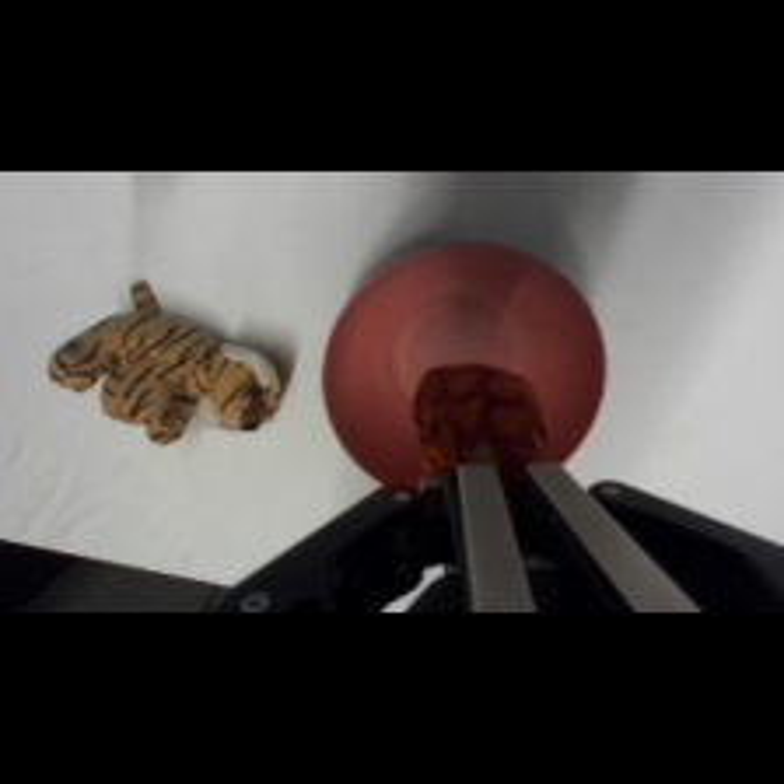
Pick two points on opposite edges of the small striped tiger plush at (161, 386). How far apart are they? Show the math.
Actual size ≈ 7.6 cm
Edge pixels: (137, 425), (199, 328)
Size in the image = √((199 - 137)² + (425 - 328)²) = 115 px
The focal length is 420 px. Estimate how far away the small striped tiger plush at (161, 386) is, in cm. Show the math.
Distance from the camera = focal length · actual size / size in the image = 420 · 7.6 / 115 = 27.8 cm
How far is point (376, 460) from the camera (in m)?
0.290
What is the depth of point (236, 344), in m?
0.289
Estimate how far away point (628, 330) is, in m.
0.297
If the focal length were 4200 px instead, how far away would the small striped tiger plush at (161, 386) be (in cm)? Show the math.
Distance from the camera = focal length · actual size / size in the image = 4200 · 7.6 / 115 = 277.6 cm
